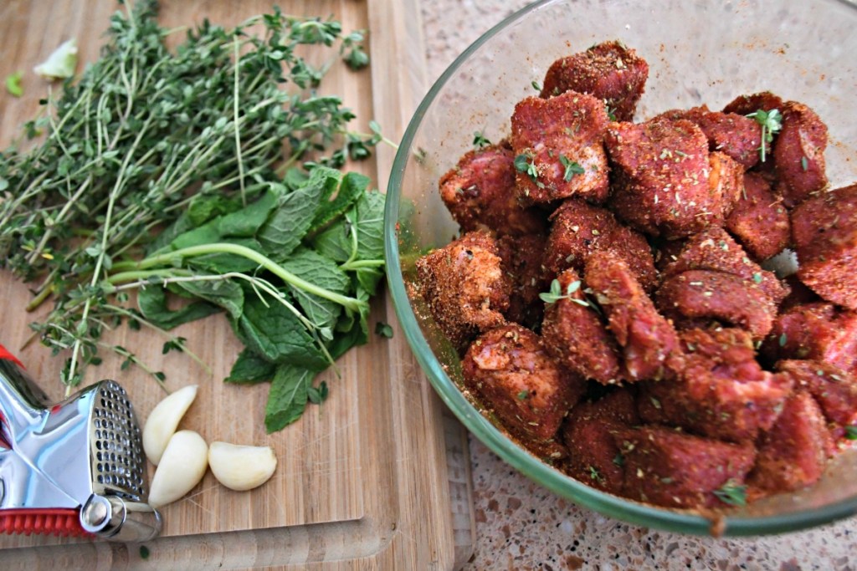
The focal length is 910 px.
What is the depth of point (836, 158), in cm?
30.5
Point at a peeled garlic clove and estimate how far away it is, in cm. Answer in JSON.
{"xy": [166, 421], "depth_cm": 31.9}
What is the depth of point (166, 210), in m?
0.346
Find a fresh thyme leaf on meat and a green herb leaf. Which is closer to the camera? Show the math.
Fresh thyme leaf on meat: pixel (767, 128), depth ≈ 27.8 cm
Green herb leaf: pixel (295, 213), depth ≈ 32.8 cm
Comparison: 27.8 < 32.8
Closer: fresh thyme leaf on meat
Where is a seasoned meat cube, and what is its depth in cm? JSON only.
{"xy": [716, 389], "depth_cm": 23.6}
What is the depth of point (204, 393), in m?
0.330
